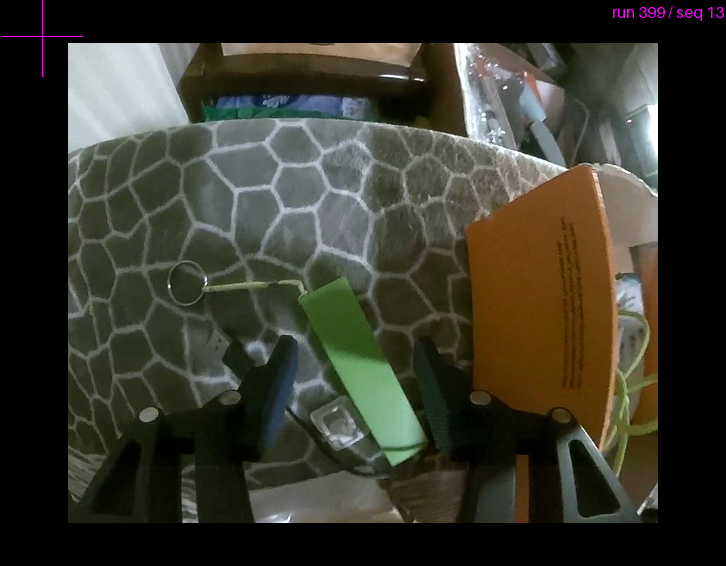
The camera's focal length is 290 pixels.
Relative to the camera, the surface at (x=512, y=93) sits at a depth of 40.6cm.
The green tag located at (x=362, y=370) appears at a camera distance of 12.3cm.
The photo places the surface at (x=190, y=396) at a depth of 12.5cm.
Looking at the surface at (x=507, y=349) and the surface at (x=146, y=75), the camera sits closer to the surface at (x=507, y=349).
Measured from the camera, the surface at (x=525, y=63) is 41.2cm away.
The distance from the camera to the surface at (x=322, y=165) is 15.0cm.
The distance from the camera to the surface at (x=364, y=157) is 15.6cm.
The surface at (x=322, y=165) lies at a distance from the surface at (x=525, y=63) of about 61.9cm.
